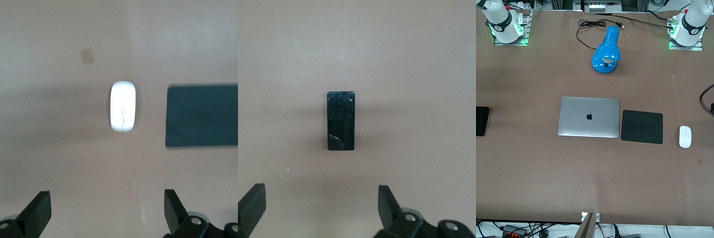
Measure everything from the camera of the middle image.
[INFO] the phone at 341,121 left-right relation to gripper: right
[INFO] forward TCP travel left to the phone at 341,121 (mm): 348
